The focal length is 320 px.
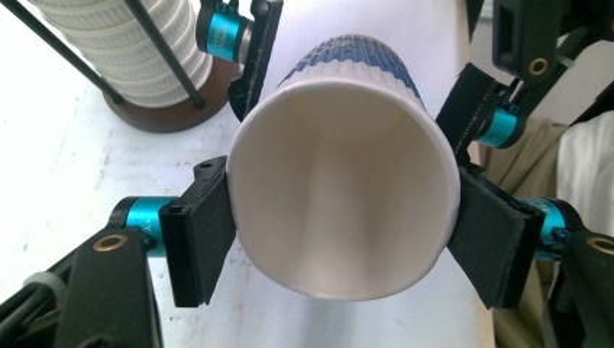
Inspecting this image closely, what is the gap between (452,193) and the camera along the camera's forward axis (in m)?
0.080

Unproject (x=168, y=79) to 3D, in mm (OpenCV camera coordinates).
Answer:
(-93, -64, 211)

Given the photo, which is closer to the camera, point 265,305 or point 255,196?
point 255,196

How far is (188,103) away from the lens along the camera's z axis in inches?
9.22

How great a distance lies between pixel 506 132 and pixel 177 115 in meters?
0.209

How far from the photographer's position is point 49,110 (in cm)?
25.2

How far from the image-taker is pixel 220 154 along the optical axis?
0.232m

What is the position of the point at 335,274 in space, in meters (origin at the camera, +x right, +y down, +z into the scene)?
(0.009, 0.033, 0.103)

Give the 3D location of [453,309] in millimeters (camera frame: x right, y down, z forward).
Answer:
(89, 82, 190)

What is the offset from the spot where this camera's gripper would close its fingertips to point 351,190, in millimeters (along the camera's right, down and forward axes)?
(10, 0, 28)

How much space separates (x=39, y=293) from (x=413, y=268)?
0.089 metres

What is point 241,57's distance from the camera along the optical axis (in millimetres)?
103

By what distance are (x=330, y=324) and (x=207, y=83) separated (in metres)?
0.190

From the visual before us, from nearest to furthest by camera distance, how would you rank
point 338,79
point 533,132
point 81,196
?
1. point 338,79
2. point 81,196
3. point 533,132

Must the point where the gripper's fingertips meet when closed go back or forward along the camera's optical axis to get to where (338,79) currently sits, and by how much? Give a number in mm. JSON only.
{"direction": "back", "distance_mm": 41}

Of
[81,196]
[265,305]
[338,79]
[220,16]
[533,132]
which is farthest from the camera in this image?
[533,132]

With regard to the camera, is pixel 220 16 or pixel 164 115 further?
pixel 164 115

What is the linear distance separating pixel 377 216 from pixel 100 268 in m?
0.089

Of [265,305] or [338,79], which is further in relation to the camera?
[265,305]

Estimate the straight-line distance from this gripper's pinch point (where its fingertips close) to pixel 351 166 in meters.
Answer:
0.047

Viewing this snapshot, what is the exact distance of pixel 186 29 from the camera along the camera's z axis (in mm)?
201

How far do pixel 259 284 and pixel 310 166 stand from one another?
0.307 ft

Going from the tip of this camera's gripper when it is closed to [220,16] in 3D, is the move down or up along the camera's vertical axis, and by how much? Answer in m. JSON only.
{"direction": "up", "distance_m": 0.057}

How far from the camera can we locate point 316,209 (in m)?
0.129

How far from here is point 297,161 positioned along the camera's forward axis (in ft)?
0.464

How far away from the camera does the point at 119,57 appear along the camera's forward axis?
18.6 cm

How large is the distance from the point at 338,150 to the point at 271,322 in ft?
0.369
